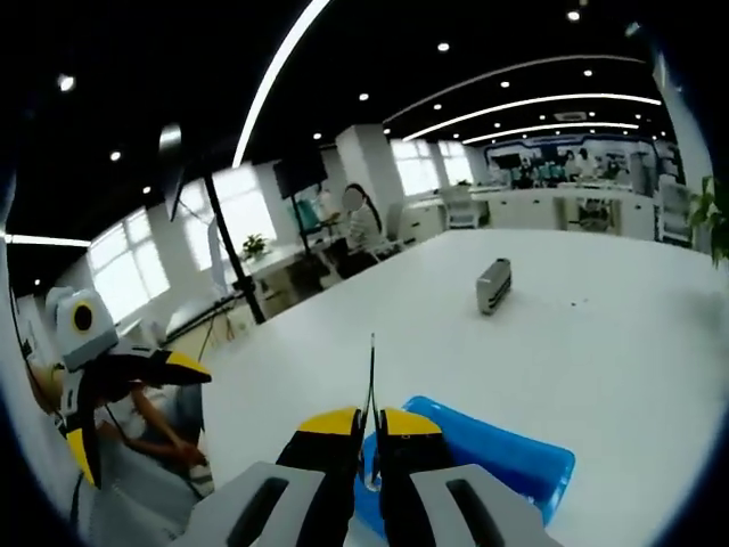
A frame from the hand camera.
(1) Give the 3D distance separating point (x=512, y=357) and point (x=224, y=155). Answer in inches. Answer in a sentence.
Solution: The vector from point (x=512, y=357) to point (x=224, y=155) has a length of 180.3 inches.
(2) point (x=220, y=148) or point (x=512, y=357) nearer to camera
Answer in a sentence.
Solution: In the depth comparison of point (x=220, y=148) and point (x=512, y=357), the closer one is point (x=512, y=357).
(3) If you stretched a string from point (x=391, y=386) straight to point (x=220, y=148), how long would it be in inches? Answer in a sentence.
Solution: A straight line from point (x=391, y=386) to point (x=220, y=148) would be 166.5 inches long.
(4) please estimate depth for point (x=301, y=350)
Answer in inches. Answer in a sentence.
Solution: Point (x=301, y=350) appears at a camera distance of 18.2 inches.
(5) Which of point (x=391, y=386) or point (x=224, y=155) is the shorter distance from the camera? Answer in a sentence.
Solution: Of point (x=391, y=386) and point (x=224, y=155), the shallower in depth is point (x=391, y=386).
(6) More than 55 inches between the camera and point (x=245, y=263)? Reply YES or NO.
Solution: YES
